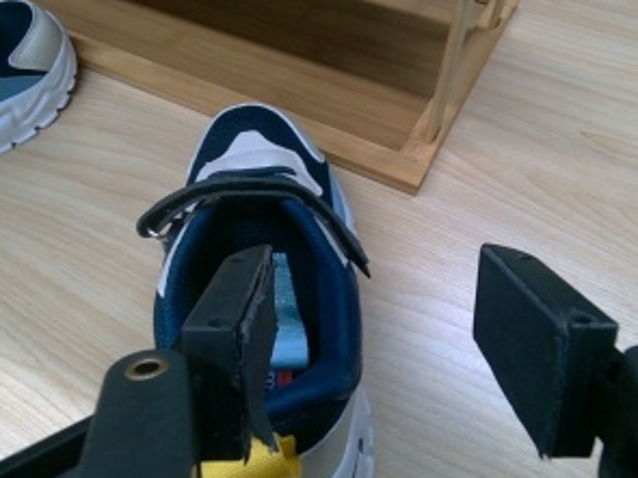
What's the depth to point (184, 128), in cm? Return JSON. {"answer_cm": 32.4}
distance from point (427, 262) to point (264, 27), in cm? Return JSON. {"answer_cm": 23.6}
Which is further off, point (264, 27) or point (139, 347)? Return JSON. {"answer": "point (264, 27)"}
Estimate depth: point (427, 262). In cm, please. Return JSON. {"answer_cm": 26.3}
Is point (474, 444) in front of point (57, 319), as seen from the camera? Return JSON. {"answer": true}
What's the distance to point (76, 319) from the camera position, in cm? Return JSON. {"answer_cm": 25.3}
